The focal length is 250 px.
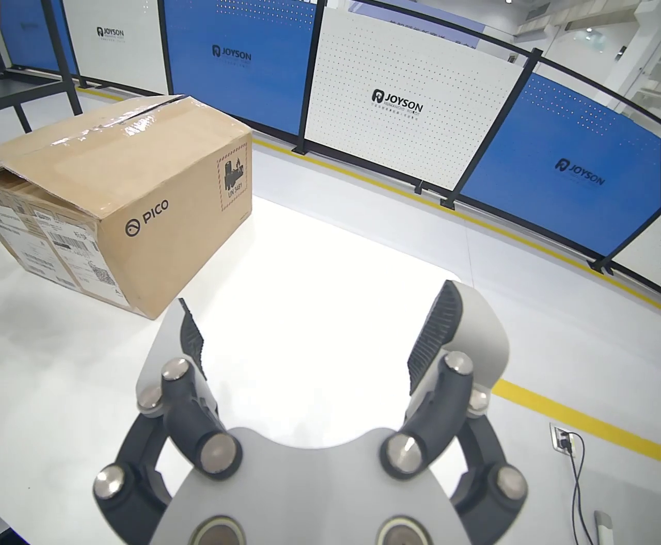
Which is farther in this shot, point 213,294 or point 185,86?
point 185,86

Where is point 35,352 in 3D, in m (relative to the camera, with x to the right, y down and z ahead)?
(-0.344, 0.094, 0.296)

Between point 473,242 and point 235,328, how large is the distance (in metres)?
2.004

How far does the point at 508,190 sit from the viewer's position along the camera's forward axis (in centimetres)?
194.1

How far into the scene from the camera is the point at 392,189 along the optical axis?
2.161 meters

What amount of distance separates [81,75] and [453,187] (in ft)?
13.646

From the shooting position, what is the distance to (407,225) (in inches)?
72.15

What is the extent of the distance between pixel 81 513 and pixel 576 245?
3043 millimetres

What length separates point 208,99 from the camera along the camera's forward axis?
2.340 meters

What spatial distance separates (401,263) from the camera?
0.515 m

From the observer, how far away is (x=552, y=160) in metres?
1.694

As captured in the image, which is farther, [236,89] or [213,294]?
[236,89]

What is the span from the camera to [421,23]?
1544 millimetres

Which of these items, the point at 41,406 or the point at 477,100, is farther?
the point at 477,100

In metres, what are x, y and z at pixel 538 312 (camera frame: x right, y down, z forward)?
(1.360, 0.231, 1.474)

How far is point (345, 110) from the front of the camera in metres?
2.026

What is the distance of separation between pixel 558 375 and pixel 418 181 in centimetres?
168.2

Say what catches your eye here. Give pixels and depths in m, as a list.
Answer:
- box [124,200]: 0.241 m
